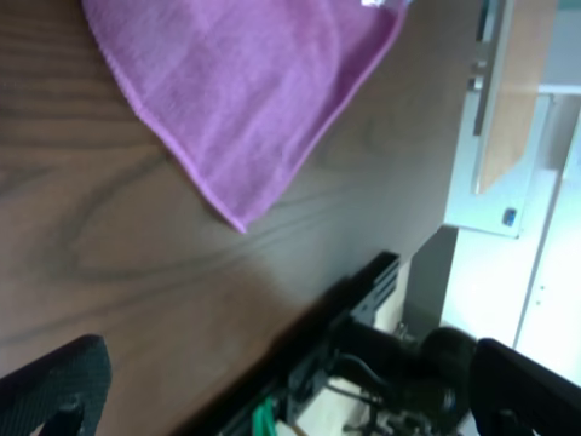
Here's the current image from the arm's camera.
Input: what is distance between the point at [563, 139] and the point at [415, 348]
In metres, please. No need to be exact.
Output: The distance is about 3.48 metres.
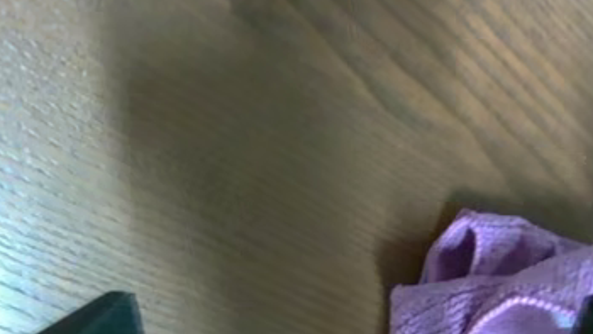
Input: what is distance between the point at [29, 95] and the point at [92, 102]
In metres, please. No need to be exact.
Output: The distance is about 0.02 metres.
